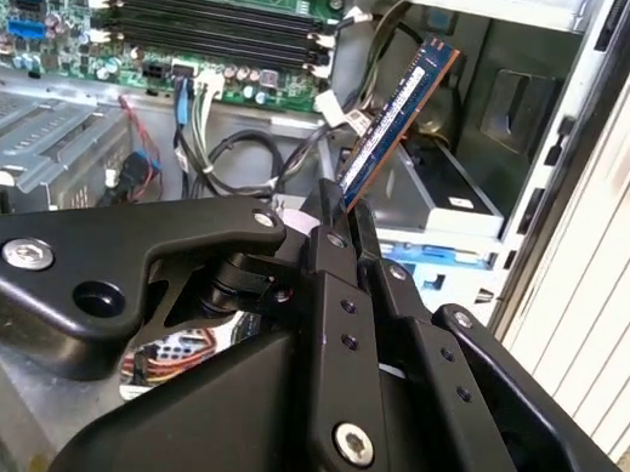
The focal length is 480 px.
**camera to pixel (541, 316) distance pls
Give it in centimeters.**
Around 49.9 centimeters.

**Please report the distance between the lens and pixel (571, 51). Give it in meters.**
Approximately 0.220 meters.

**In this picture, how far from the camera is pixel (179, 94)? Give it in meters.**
The camera is 0.326 meters from pixel (179, 94).

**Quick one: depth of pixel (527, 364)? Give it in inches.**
I'd estimate 20.9 inches.

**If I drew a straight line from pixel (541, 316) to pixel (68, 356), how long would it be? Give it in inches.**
Straight line: 20.3 inches.

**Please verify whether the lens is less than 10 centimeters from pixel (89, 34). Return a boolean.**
False

